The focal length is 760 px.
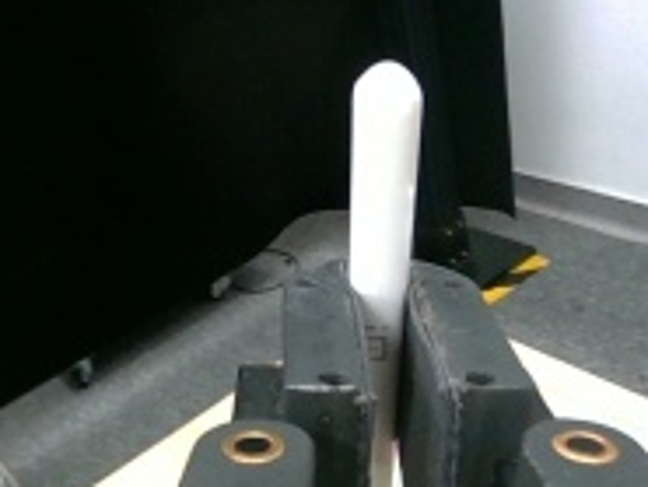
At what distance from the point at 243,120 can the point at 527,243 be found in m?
0.722

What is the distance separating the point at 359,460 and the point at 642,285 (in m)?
1.623

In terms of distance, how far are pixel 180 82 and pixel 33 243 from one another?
0.422 metres

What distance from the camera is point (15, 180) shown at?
136.0 cm

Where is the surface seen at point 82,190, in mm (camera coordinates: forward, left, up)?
(1453, 463, 100)

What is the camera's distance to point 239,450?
0.231 feet

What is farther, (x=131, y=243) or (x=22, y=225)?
(x=131, y=243)

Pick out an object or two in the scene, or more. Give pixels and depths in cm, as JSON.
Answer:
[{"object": "white chopstick", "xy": [383, 173], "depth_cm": 9.3}]

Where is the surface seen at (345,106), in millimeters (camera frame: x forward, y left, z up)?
(1796, -48, 317)

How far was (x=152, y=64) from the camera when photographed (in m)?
1.460

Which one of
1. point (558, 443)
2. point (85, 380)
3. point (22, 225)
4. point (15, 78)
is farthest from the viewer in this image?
point (85, 380)

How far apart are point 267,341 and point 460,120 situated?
0.622 meters

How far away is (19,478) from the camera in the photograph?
1437 millimetres

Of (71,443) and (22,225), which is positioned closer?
(22,225)

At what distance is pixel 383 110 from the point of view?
90 millimetres

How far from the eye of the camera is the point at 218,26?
59.84 inches

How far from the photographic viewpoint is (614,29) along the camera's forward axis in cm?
155.6

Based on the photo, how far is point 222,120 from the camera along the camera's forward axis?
5.267 ft
